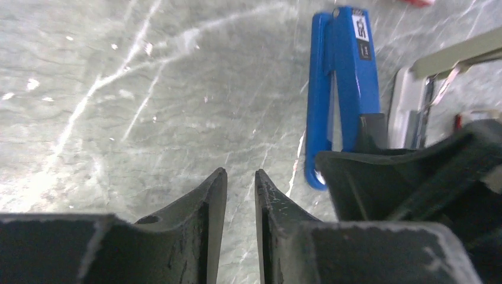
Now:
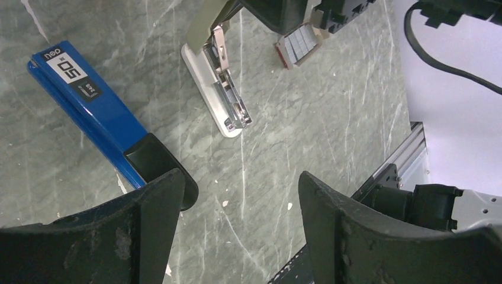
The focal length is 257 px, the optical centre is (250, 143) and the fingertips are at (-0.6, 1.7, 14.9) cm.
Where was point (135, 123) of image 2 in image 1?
[376, 98]
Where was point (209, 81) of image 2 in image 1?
[408, 108]
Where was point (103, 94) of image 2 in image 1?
[370, 61]
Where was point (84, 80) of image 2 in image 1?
[365, 42]
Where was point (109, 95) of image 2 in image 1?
[373, 65]
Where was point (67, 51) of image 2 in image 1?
[365, 17]
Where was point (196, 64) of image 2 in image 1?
[406, 88]
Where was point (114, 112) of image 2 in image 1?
[367, 80]
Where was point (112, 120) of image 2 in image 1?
[363, 85]
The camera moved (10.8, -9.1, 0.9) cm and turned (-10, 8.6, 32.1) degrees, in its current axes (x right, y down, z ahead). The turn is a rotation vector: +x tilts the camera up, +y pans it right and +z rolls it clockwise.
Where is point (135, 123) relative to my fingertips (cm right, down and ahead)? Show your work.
Match in image 1: (376, 98)
Lens distortion: small
Without the rotation = (376, 98) rotated by (10, -8.6, -32.1) degrees = (284, 4)
Shift in x = 284 - 135 = 149 px
Pixels from centre = 284 - 250 = 34 px
Depth = (focal length * move right - pixels from centre * move ahead) / shift = (257 * 10.8 - 34 * 0.9) / 149 = (2775.6 - 30.6) / 149 = 2745 / 149 = 18.4 cm
Right of the camera = (x - centre x) * depth / focal length = (135 - 250) * 18.4 / 257 = -8.2 cm
Down from the camera = (y - centre y) * depth / focal length = (123 - 143) * 18.4 / 257 = -1.4 cm
From the fingertips = (right, down, depth) - fingertips = (-8.2, -1.4, 18.4) - (-0.6, 1.7, 14.9) = (-7.6, -3.1, 3.5) cm
Between the fingers? no
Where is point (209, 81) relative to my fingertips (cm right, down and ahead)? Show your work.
Match in image 1: (408, 108)
Lens distortion: small
Without the rotation = (408, 108) rotated by (10, -8.6, -32.1) degrees = (316, -2)
Shift in x = 316 - 209 = 107 px
Pixels from centre = 316 - 250 = 66 px
Depth = (focal length * move right - pixels from centre * move ahead) / shift = (257 * 10.8 - 66 * 0.9) / 107 = (2775.6 - 59.4) / 107 = 2716.2 / 107 = 25.4 cm
Right of the camera = (x - centre x) * depth / focal length = (209 - 250) * 25.4 / 257 = -4.1 cm
Down from the camera = (y - centre y) * depth / focal length = (81 - 143) * 25.4 / 257 = -6.1 cm
From the fingertips = (right, down, depth) - fingertips = (-4.1, -6.1, 25.4) - (-0.6, 1.7, 14.9) = (-3.5, -7.8, 10.5) cm
Between the fingers? no
